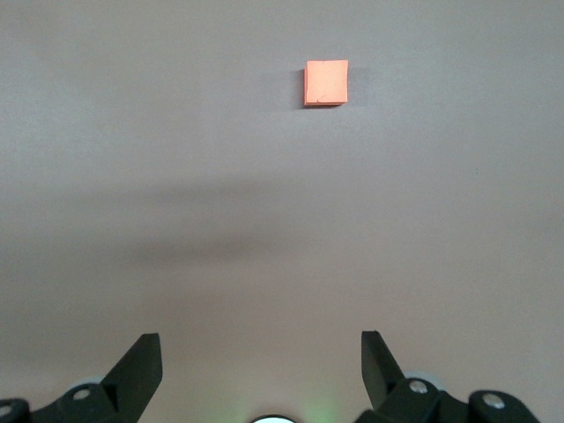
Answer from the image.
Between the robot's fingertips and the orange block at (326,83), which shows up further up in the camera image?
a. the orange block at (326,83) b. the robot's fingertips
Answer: a. the orange block at (326,83)
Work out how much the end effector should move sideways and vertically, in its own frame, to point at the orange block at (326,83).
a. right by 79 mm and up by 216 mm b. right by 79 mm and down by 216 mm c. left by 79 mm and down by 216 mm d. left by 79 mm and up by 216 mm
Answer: a. right by 79 mm and up by 216 mm
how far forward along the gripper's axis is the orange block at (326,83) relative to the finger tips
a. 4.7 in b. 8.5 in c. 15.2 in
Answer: c. 15.2 in
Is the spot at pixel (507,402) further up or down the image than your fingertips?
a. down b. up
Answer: a. down
